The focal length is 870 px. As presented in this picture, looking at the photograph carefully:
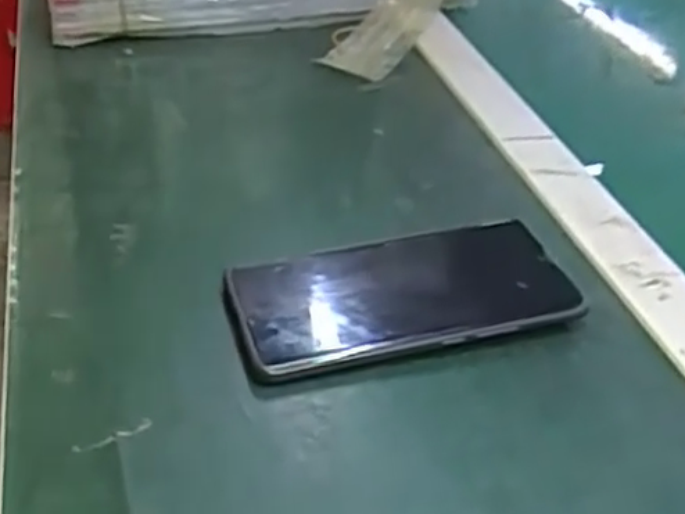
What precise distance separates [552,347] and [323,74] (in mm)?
285

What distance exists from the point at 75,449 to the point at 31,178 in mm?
212

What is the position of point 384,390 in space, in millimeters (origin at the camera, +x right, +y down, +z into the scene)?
(18, 59, 394)

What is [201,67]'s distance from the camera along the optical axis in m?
0.63

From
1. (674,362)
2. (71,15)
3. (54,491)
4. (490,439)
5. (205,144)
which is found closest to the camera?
(54,491)

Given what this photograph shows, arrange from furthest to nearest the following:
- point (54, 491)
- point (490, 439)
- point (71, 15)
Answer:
point (71, 15)
point (490, 439)
point (54, 491)

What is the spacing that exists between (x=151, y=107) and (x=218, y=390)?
0.26 m

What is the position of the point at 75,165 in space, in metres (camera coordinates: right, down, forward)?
(-0.160, -0.055, 0.506)

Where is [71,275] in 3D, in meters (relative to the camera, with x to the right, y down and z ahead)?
(-0.140, 0.010, 0.437)

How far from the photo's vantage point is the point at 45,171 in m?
0.51

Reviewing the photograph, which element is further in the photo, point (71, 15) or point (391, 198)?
point (71, 15)

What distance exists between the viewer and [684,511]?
35.5 centimetres

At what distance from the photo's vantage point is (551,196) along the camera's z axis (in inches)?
20.87

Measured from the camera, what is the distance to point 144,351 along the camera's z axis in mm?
399

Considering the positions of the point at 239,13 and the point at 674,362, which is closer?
the point at 674,362

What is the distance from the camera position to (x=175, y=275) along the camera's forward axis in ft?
1.45

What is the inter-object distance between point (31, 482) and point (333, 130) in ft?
1.03

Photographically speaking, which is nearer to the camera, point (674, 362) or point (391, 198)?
point (674, 362)

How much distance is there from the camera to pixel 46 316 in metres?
0.41

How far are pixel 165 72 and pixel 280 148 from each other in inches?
4.80

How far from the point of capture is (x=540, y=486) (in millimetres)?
359

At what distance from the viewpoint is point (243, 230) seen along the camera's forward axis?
472 mm

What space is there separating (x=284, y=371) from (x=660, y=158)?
0.29 metres
